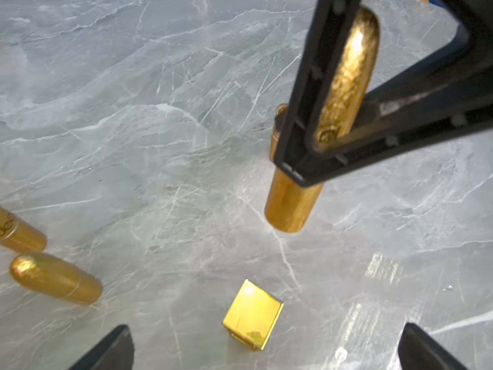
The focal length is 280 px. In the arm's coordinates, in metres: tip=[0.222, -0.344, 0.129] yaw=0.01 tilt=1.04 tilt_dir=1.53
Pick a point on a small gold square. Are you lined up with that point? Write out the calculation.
Small gold square: pixel (253, 314)
Going straight down, the gripper lands at: (261, 347)
Gap right in the image ≈ -0.004 m
Gap up in the image ≈ 0.013 m
Image right, in the arm's axes = (cos(yaw), sin(yaw)) = (cos(0.01), sin(0.01)) = (1.000, 0.010)
Image up, in the arm's axes = (-sin(yaw), cos(yaw)) = (-0.010, 1.000)
Move = gap right × image right + gap up × image up = -0.004 × (1.000, 0.010) + 0.013 × (-0.010, 1.000) = (-0.004, 0.013) m
Target = tip + move = (0.222, -0.344) + (-0.004, 0.013) = (0.218, -0.331) m
Length of the move = √((-0.004)² + 0.013²) = 0.014 m
Lined up (within 0.02 m)? 0.014 < 0.02, so yes
